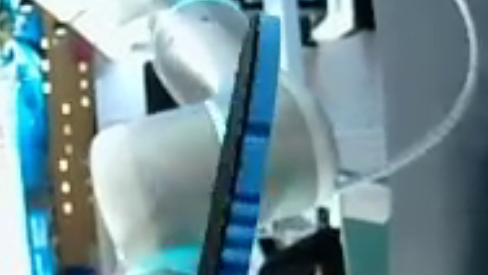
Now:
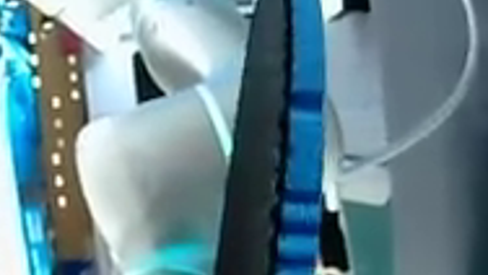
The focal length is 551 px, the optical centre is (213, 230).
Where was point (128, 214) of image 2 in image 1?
[134, 216]
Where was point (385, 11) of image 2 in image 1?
[389, 30]
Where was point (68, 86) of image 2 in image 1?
[78, 93]
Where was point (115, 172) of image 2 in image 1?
[125, 177]
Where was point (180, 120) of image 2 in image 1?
[189, 132]
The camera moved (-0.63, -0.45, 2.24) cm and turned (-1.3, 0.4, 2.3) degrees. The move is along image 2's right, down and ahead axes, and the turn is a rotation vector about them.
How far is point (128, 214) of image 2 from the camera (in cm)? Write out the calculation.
Same point in image 1: (134, 216)
Lens distortion: small
Corrected for the turn = (134, 216) rotated by (1.3, -0.4, -2.3) degrees = (129, 207)
Parallax in y = 207 - 214 = -7 px, too small to triangulate
Estimated depth ~ 34.6 cm
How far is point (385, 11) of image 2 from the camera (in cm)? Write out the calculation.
Same point in image 1: (389, 30)
Lens distortion: too large to triangulate
Estimated depth ~ 87.8 cm
